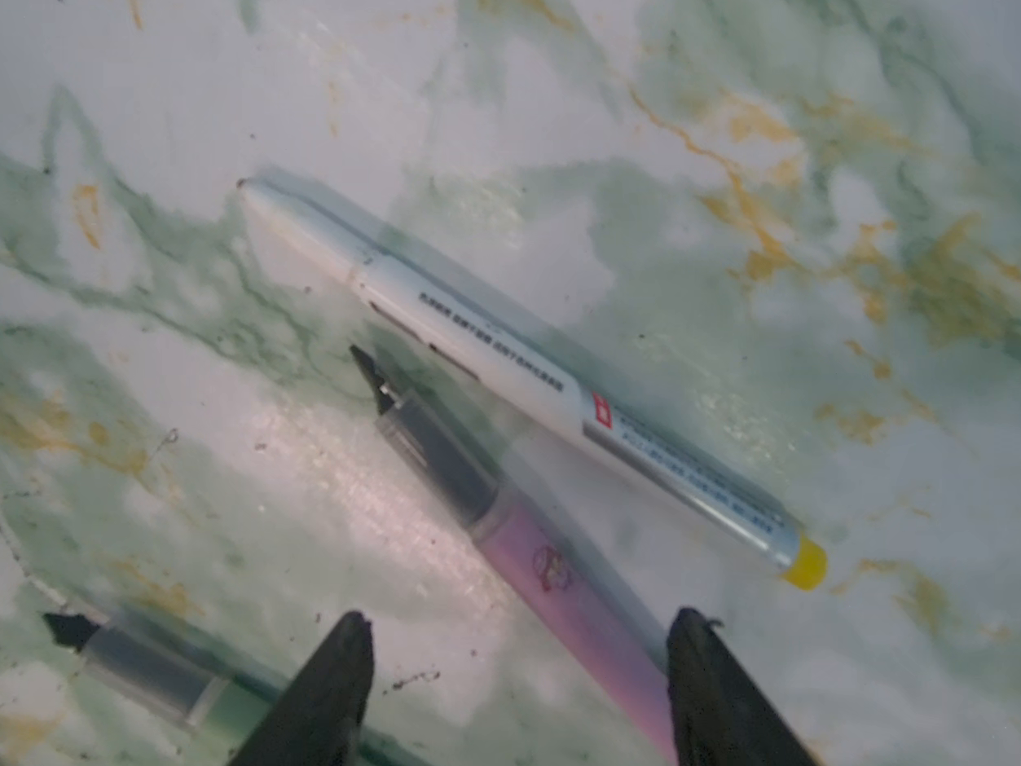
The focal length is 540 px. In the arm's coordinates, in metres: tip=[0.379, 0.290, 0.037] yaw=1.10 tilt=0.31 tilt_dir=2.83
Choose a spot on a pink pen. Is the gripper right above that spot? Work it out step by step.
Pink pen: pixel (547, 556)
Going straight down, the gripper lands at: (509, 590)
Error right in the image ≈ 0.008 m
Error up in the image ≈ 0.006 m
Image right, in the arm's axes = (cos(yaw), sin(yaw)) = (cos(1.10), sin(1.10)) = (0.454, 0.891)
Image up, in the arm's axes = (-sin(yaw), cos(yaw)) = (-0.891, 0.454)
Move = error right · image right + error up · image up = 0.008 · (0.454, 0.891) + 0.006 · (-0.891, 0.454) = (-0.002, 0.010) m
Goal = tip + move = (0.379, 0.290) + (-0.002, 0.010) = (0.377, 0.300) m
Distance to move = √((-0.002)² + 0.010²) = 0.010 m
Lined up (within 0.02 m)? 0.010 < 0.02, so yes
